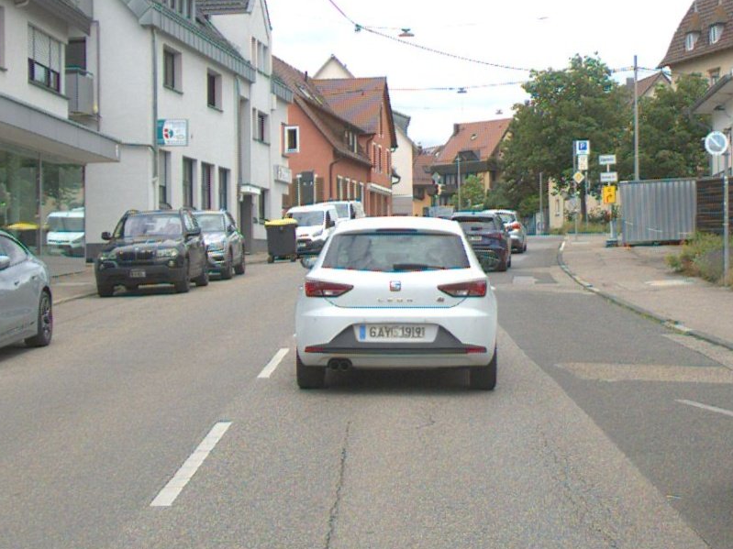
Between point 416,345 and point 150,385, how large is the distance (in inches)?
118

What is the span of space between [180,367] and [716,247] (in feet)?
58.2

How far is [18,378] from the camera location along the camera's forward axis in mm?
14968

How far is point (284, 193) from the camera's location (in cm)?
6561

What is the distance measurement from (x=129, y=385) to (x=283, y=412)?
2.81m

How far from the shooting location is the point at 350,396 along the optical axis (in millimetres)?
12262

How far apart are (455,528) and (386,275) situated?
4906 mm

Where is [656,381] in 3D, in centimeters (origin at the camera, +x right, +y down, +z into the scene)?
(267, 95, 1358)

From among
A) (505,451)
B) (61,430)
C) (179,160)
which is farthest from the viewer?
(179,160)

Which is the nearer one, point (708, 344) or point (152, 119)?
point (708, 344)

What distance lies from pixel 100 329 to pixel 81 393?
822 cm

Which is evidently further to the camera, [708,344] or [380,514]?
[708,344]

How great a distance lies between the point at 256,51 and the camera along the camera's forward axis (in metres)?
60.8

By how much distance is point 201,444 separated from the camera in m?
9.85

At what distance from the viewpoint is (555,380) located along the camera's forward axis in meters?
13.6

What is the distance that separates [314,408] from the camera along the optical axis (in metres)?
11.7

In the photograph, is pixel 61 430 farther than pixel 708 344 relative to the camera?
No

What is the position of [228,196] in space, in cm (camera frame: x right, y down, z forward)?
(-521, -283, 5628)

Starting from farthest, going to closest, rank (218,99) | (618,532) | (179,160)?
(218,99) → (179,160) → (618,532)

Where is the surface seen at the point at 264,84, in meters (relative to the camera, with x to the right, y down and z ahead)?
(-4.26, -7.55, 61.86)

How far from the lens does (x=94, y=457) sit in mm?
9642

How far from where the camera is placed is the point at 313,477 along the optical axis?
859 cm

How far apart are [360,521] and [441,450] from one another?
2.08 meters
